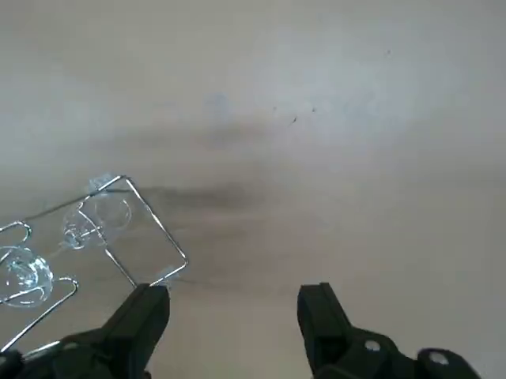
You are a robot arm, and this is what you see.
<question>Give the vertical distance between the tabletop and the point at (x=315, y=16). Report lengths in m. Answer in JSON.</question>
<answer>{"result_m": 0.000}</answer>
